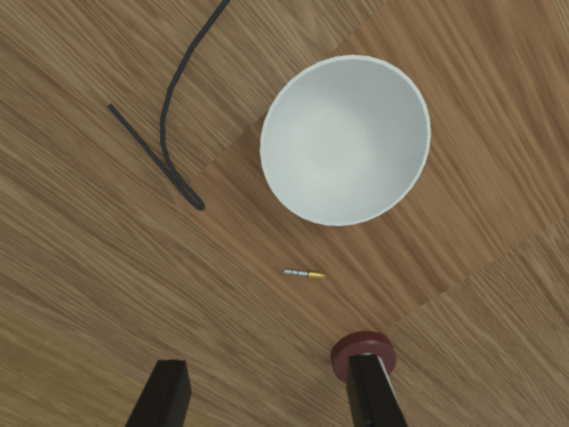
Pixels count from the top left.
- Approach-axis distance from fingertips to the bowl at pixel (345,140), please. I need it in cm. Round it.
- Around 24 cm
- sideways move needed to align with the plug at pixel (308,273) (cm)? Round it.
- Right 4 cm
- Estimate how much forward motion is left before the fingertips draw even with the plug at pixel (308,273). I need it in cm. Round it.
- Around 24 cm
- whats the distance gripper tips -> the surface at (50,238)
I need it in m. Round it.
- Around 0.36 m
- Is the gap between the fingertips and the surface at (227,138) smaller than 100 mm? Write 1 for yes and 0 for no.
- 0
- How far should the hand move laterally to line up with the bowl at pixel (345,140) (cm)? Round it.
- Right 7 cm
